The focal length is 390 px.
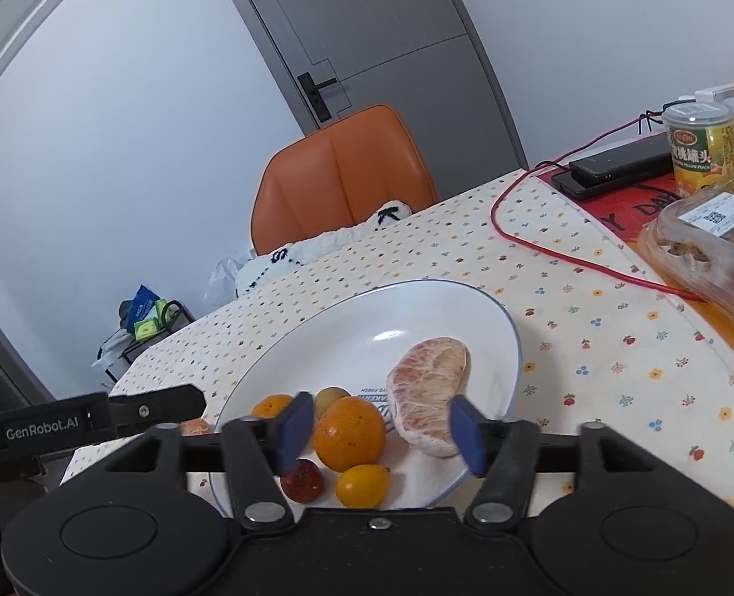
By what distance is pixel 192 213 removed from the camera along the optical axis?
1705 mm

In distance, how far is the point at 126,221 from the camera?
168.8 cm

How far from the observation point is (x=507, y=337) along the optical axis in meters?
0.197

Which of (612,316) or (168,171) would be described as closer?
(612,316)

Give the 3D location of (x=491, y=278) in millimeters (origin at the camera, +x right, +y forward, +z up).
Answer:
(104, 315, 17)

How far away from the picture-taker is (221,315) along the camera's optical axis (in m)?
0.554

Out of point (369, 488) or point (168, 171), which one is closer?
point (369, 488)

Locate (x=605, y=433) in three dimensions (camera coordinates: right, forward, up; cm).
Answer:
(5.8, 7.7, -3.3)

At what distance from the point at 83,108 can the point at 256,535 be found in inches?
85.91

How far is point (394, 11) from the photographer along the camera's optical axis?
131.8 cm

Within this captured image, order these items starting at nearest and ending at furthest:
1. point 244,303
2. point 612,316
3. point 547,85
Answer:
point 612,316
point 244,303
point 547,85

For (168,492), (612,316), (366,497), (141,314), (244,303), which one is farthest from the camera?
(141,314)

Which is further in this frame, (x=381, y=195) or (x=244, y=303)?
(x=381, y=195)

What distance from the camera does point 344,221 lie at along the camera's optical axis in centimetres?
87.4

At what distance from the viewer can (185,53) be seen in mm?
1346

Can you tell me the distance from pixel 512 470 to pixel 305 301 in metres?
0.396

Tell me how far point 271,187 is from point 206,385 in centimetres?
61.5

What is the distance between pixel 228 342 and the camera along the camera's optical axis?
459 millimetres

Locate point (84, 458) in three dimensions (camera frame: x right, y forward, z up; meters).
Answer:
(-0.387, 0.389, -0.213)

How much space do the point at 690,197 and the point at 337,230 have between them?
677 millimetres

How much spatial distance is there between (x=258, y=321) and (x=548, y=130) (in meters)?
1.312

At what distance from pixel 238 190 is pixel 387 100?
0.779m

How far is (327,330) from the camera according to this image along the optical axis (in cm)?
30.7
